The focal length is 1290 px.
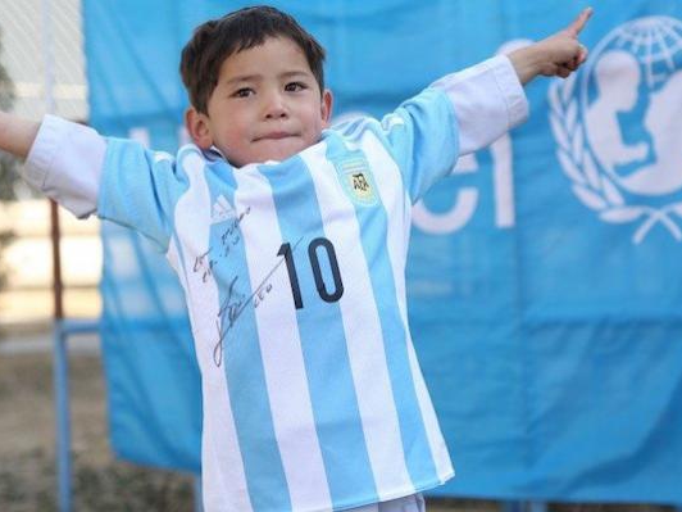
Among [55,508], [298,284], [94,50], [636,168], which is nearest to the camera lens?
[298,284]

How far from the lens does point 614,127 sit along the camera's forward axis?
3.50 m

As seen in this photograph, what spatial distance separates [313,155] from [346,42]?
1.67m

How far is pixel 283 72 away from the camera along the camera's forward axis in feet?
7.24

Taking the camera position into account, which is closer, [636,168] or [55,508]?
[636,168]

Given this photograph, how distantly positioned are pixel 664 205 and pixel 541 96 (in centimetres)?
44

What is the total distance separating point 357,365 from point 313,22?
1923 mm

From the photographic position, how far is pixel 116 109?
4126mm

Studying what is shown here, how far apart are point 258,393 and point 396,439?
0.77 feet

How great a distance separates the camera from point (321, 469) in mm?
2045

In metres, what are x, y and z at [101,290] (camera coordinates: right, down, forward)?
(-0.79, 0.11, 4.25)

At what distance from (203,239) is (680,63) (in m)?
1.78

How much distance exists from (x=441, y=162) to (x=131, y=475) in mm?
3562

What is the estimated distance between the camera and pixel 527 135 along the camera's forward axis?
3.60 meters

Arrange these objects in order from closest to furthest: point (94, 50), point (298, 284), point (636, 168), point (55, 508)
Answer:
1. point (298, 284)
2. point (636, 168)
3. point (94, 50)
4. point (55, 508)

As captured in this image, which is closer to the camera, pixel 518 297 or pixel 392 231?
pixel 392 231

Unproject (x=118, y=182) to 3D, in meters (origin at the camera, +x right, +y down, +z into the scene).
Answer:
(-0.38, -0.12, 2.18)

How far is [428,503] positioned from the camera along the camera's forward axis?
4.59m

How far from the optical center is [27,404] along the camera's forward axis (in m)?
7.58

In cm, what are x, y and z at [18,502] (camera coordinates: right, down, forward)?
(-131, 100, 525)

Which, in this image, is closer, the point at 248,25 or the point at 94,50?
the point at 248,25

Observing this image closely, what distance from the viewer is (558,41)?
7.87ft

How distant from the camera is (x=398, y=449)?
2072mm
